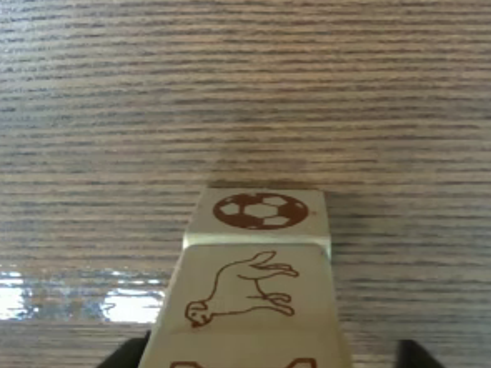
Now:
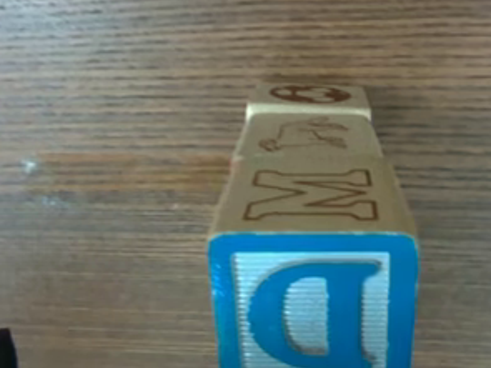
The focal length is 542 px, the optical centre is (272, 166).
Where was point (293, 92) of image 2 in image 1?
[241, 208]
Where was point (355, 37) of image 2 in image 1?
[310, 140]
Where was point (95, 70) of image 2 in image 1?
[11, 174]
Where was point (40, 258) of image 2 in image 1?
out of view
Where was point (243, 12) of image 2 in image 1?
[181, 112]
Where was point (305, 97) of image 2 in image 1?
[253, 217]
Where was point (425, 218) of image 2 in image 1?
[393, 333]
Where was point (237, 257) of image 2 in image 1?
out of view
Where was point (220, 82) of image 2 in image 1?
[156, 188]
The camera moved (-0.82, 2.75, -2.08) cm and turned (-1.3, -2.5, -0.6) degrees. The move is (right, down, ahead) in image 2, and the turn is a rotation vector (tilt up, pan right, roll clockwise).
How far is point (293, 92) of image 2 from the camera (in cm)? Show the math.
Same point in image 1: (241, 208)
Lens distortion: small
Corrected for the turn = (241, 208) rotated by (1.3, 2.5, 0.6) degrees = (264, 195)
Shift in y = 195 - 92 = 103 px
Pixels from centre = 195 - 166 = 29 px
Depth = (focal length * move down - pixels from centre * move ahead) / shift = (542 * 2.75 - 29 * (-2.08)) / 103 = (1490.5 - (-60.32)) / 103 = 1550.82 / 103 = 15.1 cm
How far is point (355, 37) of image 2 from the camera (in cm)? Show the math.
Same point in image 1: (310, 140)
Lens distortion: small
Corrected for the turn = (310, 140) rotated by (1.3, 2.5, 0.6) degrees = (334, 128)
Shift in y = 128 - 37 = 91 px
Pixels from centre = 128 - 166 = -38 px
Depth = (focal length * move down - pixels from centre * move ahead) / shift = (542 * 2.75 - (-38) * (-2.08)) / 91 = (1490.5 - 79.04) / 91 = 1411.46 / 91 = 15.5 cm
